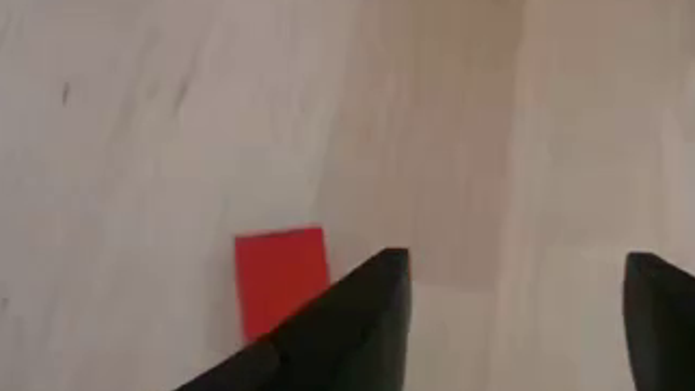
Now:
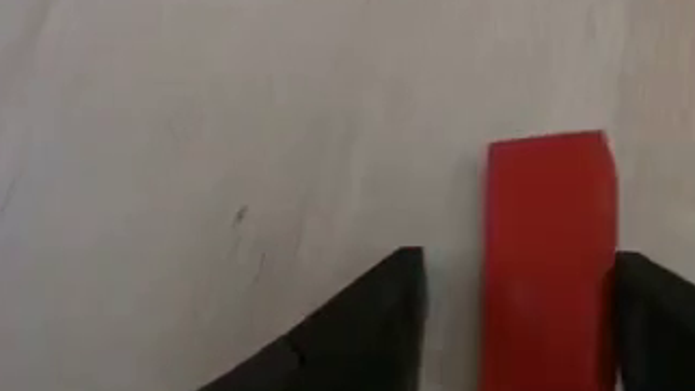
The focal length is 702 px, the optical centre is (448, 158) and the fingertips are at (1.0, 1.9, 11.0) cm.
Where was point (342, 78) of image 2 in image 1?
[93, 197]
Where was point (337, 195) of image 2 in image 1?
[87, 290]
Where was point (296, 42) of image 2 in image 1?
[55, 169]
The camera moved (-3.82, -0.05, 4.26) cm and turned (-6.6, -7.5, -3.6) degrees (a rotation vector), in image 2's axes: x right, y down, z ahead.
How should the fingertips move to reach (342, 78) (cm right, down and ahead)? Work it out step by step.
Match in image 1: (93, 197)
Lens distortion: small
With the camera's turn undone = (93, 197) rotated by (6.6, 7.5, 3.6) degrees = (202, 98)
Parallax in x = 202 - 342 = -140 px
Pixels from centre = 202 - 448 = -246 px
Depth = (focal length * move right - pixels from centre * move ahead) / parallax = (702 * (-3.82) - (-246) * 4.26) / (-140) = (-2681.64 - (-1047.96)) / (-140) = -1633.68 / (-140) = 11.7 cm
Right of the camera = (x - centre x) * depth / focal length = (342 - 448) * 11.7 / 702 = -1.8 cm
Down from the camera = (y - centre y) * depth / focal length = (78 - 158) * 11.7 / 702 = -1.3 cm
From the fingertips = (right, down, depth) - fingertips = (-1.8, -1.3, 11.7) - (1.0, 1.9, 11.0) = (-2.8, -3.2, 0.7) cm
If I closed now, would that point be between the fingertips? no
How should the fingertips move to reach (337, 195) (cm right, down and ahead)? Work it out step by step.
Match in image 1: (87, 290)
Lens distortion: small
With the camera's turn undone = (87, 290) rotated by (6.6, 7.5, 3.6) degrees = (196, 184)
Parallax in x = 196 - 337 = -141 px
Pixels from centre = 196 - 448 = -252 px
Depth = (focal length * move right - pixels from centre * move ahead) / parallax = (702 * (-3.82) - (-252) * 4.26) / (-141) = (-2681.64 - (-1073.52)) / (-141) = -1608.12 / (-141) = 11.4 cm
Right of the camera = (x - centre x) * depth / focal length = (337 - 448) * 11.4 / 702 = -1.8 cm
Down from the camera = (y - centre y) * depth / focal length = (195 - 158) * 11.4 / 702 = 0.6 cm
From the fingertips = (right, down, depth) - fingertips = (-1.8, 0.6, 11.4) - (1.0, 1.9, 11.0) = (-2.8, -1.3, 0.4) cm
If I closed now, would that point be between the fingertips? maybe
